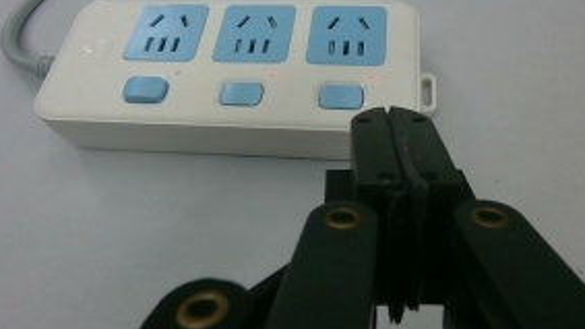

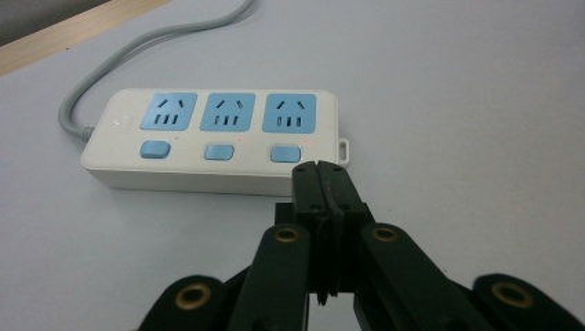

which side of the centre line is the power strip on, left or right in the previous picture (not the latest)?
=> Left.
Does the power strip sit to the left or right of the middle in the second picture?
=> Left.
